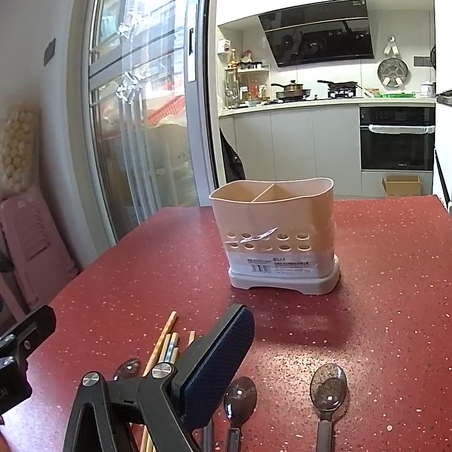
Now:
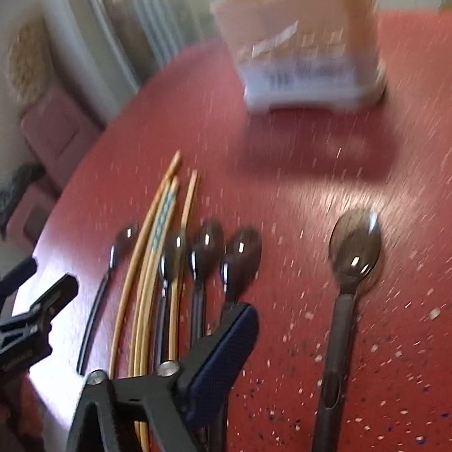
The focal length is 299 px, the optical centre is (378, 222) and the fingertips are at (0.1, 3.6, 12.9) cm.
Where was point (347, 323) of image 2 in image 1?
[328, 438]
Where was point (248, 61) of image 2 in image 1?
[235, 247]
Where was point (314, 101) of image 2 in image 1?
[287, 285]
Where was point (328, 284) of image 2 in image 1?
[311, 416]
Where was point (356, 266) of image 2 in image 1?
[330, 402]
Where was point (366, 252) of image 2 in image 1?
[337, 392]
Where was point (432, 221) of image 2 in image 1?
[381, 371]
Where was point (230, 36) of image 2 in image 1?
[223, 224]
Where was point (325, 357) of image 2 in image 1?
out of view
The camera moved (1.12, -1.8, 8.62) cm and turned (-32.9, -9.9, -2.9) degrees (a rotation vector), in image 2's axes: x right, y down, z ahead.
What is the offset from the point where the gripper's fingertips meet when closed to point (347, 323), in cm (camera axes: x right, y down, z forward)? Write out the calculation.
In image 1: (328, 438)
Lens distortion: too large to triangulate
Depth by eye ≈ 15.6 cm
Right of the camera ≈ -1.7 cm
Down from the camera ≈ 5.6 cm
From the fingertips = (right, down, depth) - fingertips = (-1.7, 5.6, 15.6) - (0.1, 3.6, 12.9) = (-1.8, 2.0, 2.7) cm
Between the fingers? no
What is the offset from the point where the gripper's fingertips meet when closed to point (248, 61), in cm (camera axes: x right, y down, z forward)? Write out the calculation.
In image 1: (235, 247)
Lens distortion: too large to triangulate
Depth by eye ≈ 24.0 cm
Right of the camera ≈ -12.7 cm
Down from the camera ≈ -15.6 cm
From the fingertips = (right, down, depth) - fingertips = (-12.7, -15.6, 24.0) - (0.1, 3.6, 12.9) = (-12.8, -19.2, 11.1) cm
Between the fingers? no
